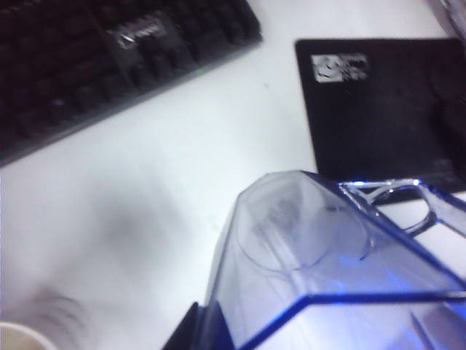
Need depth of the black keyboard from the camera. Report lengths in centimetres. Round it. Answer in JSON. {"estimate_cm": 28}
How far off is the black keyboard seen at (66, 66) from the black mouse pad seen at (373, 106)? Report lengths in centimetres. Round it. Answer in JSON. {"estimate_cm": 33}
